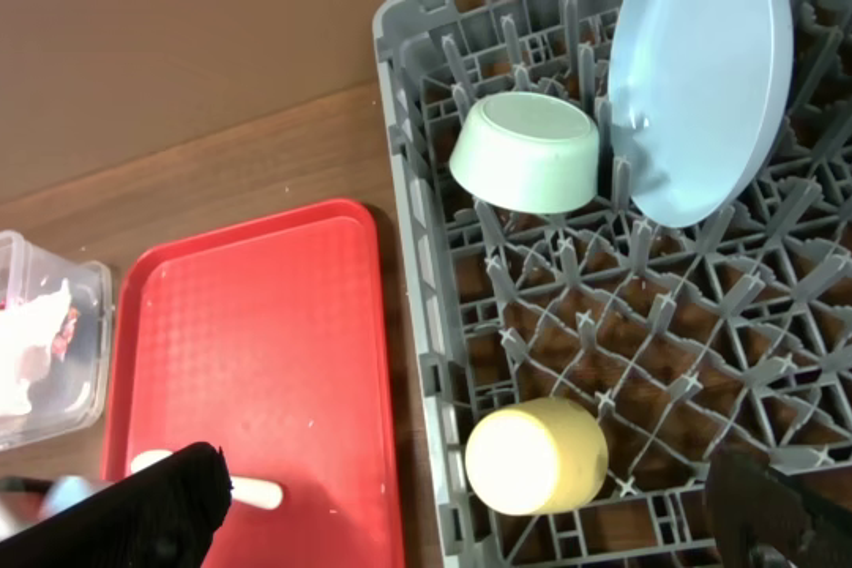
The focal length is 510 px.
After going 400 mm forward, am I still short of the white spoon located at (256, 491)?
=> no
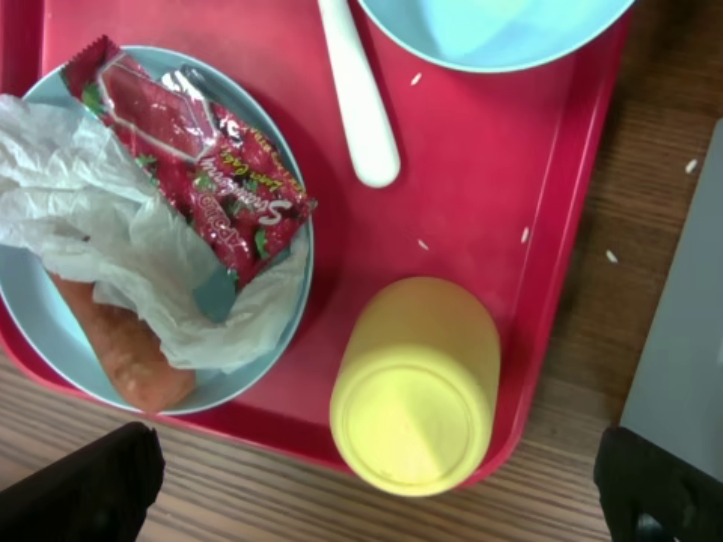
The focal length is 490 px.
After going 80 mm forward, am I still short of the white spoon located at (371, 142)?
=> yes
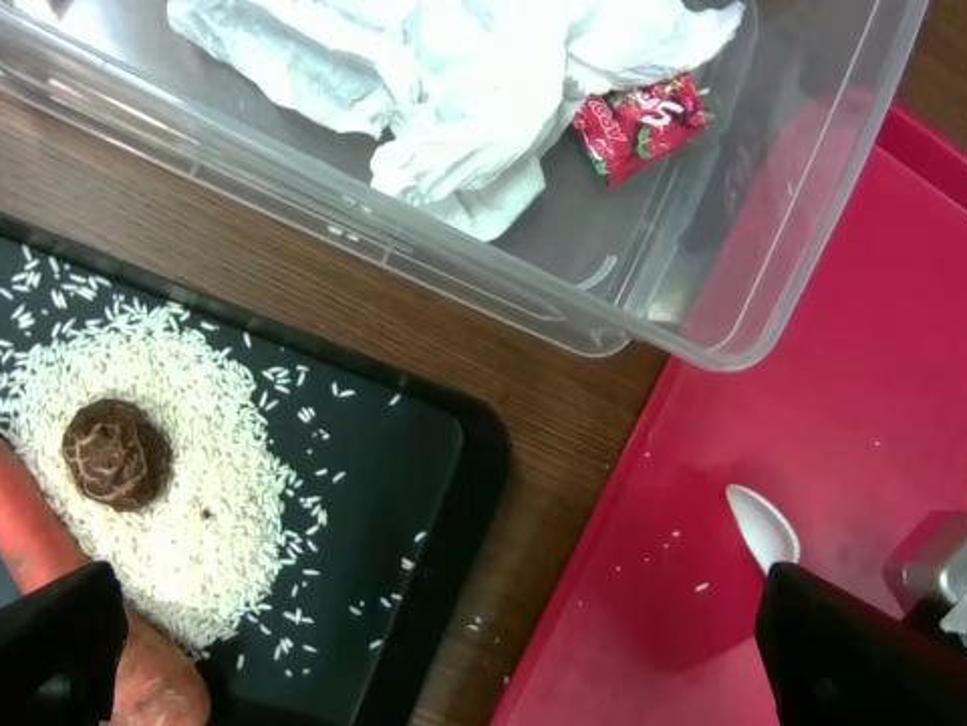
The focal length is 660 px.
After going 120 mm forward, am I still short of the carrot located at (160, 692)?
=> no
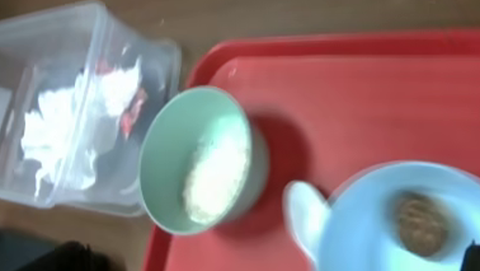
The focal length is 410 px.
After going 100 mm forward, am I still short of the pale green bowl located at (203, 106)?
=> yes
